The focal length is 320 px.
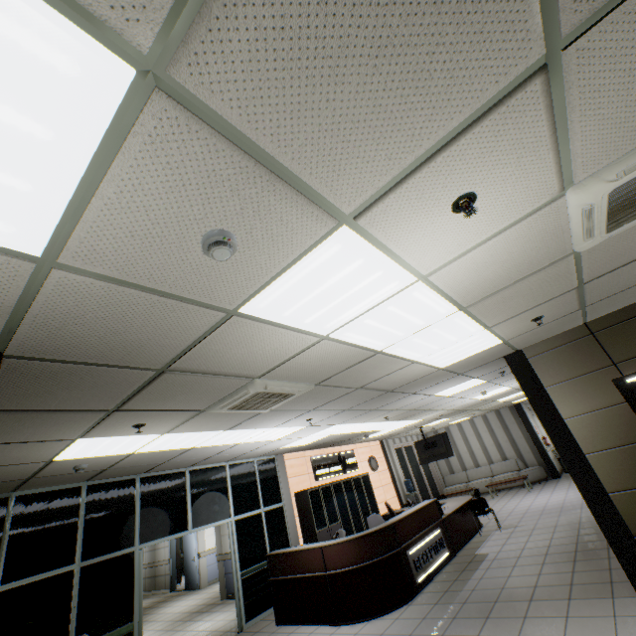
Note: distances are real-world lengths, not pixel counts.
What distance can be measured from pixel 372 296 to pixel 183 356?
157 centimetres

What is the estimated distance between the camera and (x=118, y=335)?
2064 millimetres

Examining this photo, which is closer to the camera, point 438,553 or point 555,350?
point 555,350

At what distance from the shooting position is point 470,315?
11.1 feet

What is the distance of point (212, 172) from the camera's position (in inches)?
49.4

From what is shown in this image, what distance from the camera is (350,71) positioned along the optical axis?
1.07 metres

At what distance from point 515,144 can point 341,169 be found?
863 millimetres

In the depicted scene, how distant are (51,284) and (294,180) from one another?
50.7 inches

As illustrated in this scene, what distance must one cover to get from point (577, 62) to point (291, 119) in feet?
3.75

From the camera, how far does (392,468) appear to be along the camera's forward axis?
44.4 ft

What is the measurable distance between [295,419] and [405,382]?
2068 millimetres

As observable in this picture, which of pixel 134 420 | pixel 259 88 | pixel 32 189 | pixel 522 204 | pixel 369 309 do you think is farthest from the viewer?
pixel 134 420

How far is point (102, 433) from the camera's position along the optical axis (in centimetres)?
371

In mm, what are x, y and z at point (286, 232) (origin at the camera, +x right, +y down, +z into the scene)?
(-161, -443, 1638)

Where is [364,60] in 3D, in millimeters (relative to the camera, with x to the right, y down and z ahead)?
(152, -850, 1048)

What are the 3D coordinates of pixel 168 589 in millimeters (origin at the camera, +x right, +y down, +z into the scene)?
(-6232, 11325, 13250)

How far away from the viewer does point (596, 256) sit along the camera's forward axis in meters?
2.86

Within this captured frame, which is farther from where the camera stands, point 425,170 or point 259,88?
point 425,170

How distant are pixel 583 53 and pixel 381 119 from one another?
80cm

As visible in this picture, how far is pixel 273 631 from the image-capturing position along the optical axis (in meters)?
6.11

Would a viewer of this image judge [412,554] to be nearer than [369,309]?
No

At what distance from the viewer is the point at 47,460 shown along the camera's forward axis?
409 cm

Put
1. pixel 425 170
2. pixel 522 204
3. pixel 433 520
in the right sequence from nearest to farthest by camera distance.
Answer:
pixel 425 170, pixel 522 204, pixel 433 520
